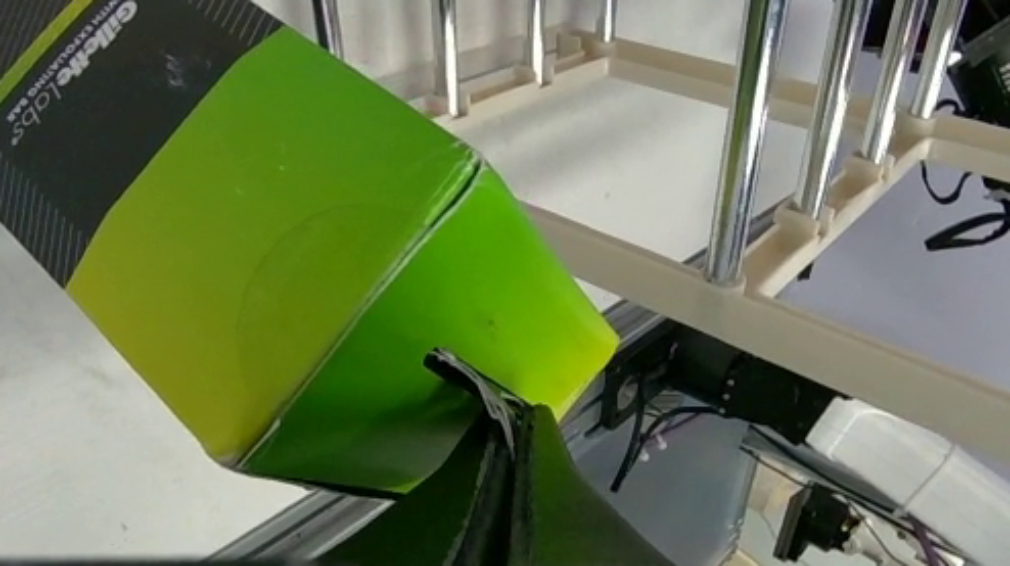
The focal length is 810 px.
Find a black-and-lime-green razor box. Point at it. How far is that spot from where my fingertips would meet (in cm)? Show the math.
Where the fingertips would meet: pixel (524, 416), depth ≈ 14.9 cm
Black-and-lime-green razor box: pixel (266, 231), depth ≈ 11.6 cm
Forward = object depth - fingertip depth = 11.6 - 14.9 = -3.3 cm
Right of the fingertips ≈ -3.6 cm
Down from the fingertips ≈ -3.0 cm
Total distance = √(forward² + right² + down²) = √((-3.3)² + (-3.6)² + (-3.0)²) = 5.7 cm
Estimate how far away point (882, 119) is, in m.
0.288
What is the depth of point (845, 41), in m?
0.227
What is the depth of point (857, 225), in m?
0.888
